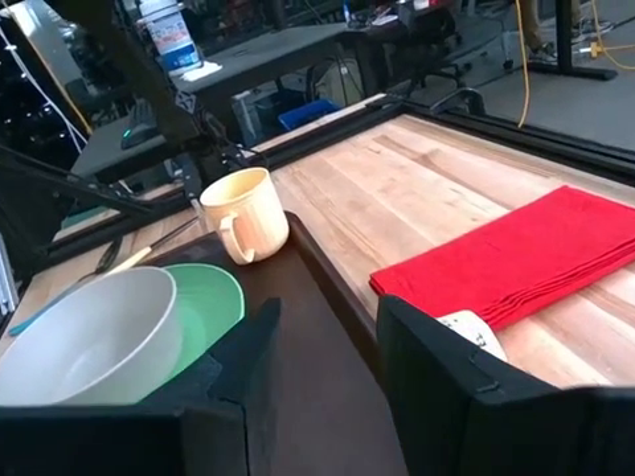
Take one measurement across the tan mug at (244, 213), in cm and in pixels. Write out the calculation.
Physical span ≈ 11.4 cm
Endpoints: (229, 175), (263, 259)
Span in the image = √((263 − 229)² + (259 − 175)²) = 91 px
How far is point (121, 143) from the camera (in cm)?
111.5
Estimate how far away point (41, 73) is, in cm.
344.1
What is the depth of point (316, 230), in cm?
53.8
